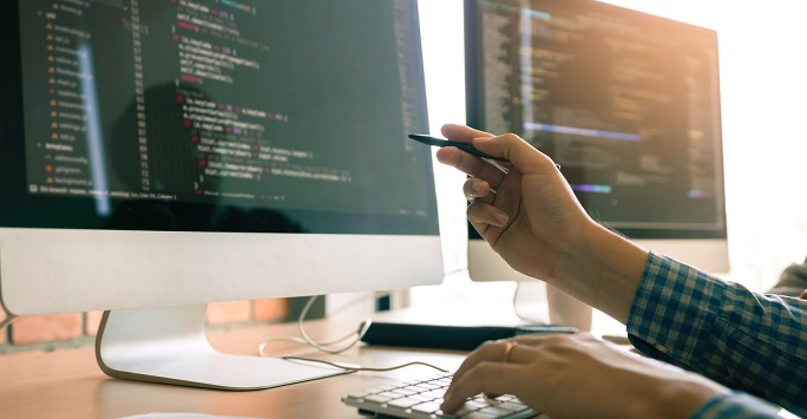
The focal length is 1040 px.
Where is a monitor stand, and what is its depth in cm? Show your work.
Location: (185, 352)
Opposite edges: (98, 333), (348, 371)
Span in the image = sqrt((348 - 98)**2 + (371 - 333)**2) = 253 px
Real span ~ 21.3 cm
Distance = focal length * real span / span in the image = 1040 * 21.3 / 253 = 87.6 cm
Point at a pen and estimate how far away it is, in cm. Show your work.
Location: (465, 149)
Opposite edges: (411, 133), (558, 169)
Span in the image = sqrt((558 - 411)**2 + (169 - 133)**2) = 151 px
Real span ~ 13.0 cm
Distance = focal length * real span / span in the image = 1040 * 13.0 / 151 = 89.5 cm
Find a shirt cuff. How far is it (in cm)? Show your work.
Location: (673, 311)
Opposite edges: (667, 361), (680, 262)
Span in the image = sqrt((680 - 667)**2 + (361 - 262)**2) = 100 px
Real span ~ 8.7 cm
Distance = focal length * real span / span in the image = 1040 * 8.7 / 100 = 90.5 cm
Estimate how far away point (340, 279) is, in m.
0.922
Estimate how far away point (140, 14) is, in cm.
80.6
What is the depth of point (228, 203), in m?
0.845
